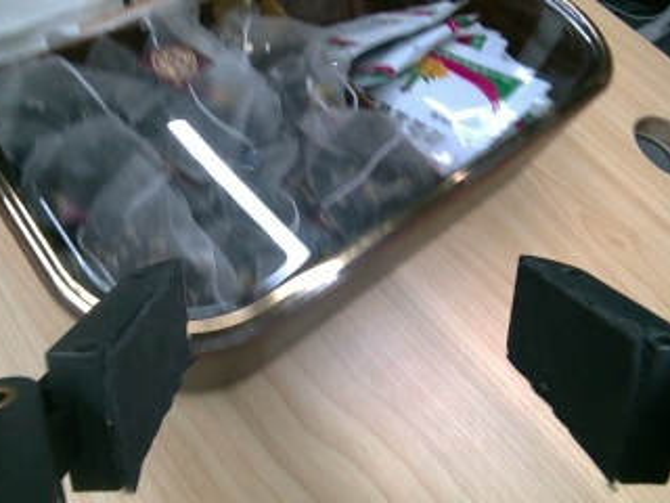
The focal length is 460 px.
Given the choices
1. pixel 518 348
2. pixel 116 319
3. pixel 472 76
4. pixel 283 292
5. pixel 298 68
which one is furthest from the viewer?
pixel 472 76

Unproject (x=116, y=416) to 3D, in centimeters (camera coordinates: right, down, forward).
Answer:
(-3.1, 2.3, 6.2)

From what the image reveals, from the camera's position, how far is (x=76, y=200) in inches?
5.31

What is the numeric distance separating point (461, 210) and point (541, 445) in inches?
4.35

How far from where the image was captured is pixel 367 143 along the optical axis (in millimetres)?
164

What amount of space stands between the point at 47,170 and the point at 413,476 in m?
0.165

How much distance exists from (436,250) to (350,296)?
2.02 inches

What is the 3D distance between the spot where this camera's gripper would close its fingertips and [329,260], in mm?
21

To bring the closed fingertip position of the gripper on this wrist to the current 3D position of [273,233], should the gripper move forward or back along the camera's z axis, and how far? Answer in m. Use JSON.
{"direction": "forward", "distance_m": 0.033}

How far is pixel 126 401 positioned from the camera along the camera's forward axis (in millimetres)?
65

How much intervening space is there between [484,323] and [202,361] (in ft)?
0.450

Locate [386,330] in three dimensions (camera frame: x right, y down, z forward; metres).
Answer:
(0.022, 0.033, 0.195)

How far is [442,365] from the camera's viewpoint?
194 millimetres

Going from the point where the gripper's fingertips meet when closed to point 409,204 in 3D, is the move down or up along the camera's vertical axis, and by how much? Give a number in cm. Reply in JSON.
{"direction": "up", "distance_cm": 2.4}

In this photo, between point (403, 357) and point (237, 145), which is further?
point (403, 357)

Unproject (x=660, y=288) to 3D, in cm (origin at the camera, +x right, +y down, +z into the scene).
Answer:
(16.9, 1.9, 24.4)

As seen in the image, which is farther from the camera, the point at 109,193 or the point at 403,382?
the point at 403,382

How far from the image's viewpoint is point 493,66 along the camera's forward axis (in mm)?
212

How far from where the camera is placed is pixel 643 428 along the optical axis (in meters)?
0.068

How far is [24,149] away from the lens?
5.28 inches

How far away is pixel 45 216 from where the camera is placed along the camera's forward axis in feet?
0.427

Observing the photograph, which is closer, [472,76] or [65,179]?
[65,179]

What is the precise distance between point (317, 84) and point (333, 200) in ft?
0.153

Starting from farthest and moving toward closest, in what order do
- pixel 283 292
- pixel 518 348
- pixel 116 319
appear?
pixel 283 292 → pixel 518 348 → pixel 116 319

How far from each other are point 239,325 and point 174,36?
114mm

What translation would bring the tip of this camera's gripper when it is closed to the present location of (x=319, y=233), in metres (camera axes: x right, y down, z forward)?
(-0.008, -0.015, 0.040)

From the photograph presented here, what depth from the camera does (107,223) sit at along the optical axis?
0.133 m
